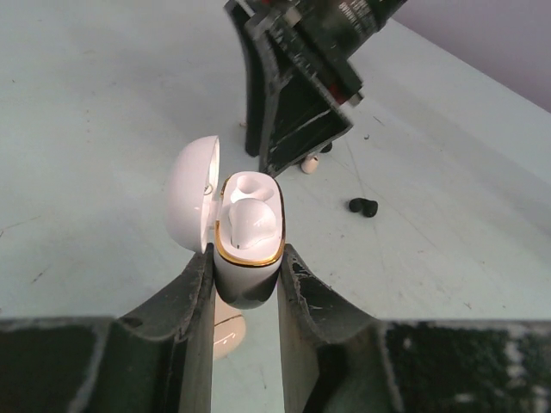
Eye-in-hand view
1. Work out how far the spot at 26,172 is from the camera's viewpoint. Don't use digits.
Twelve inches.
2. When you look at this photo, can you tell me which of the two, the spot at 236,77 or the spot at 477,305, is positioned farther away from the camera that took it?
The spot at 236,77.
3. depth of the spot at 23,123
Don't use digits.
Thirteen inches.
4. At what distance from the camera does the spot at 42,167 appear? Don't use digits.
Twelve inches.
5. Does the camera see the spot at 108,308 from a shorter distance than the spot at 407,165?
Yep.
